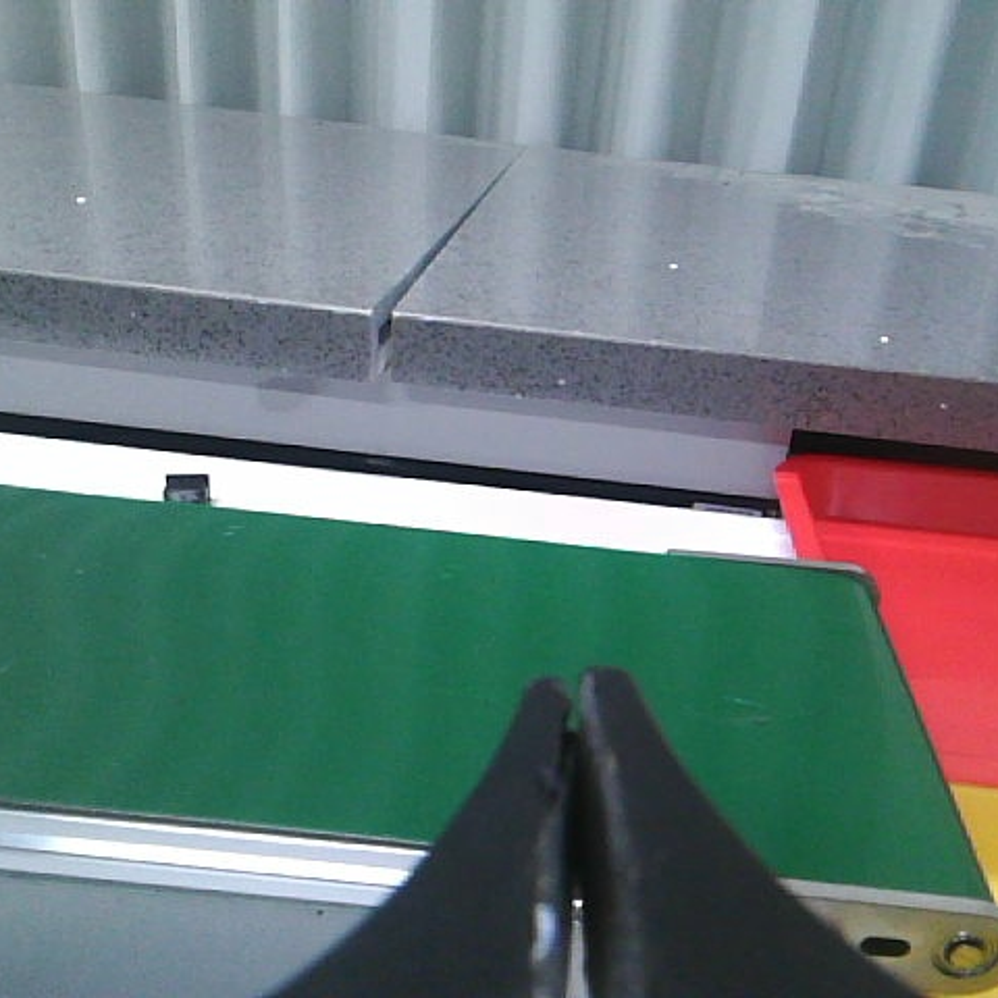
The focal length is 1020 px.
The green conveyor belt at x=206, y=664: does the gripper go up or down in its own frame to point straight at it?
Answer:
down
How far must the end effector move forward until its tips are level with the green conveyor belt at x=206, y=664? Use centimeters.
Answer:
approx. 16.1 centimetres
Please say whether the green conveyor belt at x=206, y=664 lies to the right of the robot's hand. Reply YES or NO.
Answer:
NO
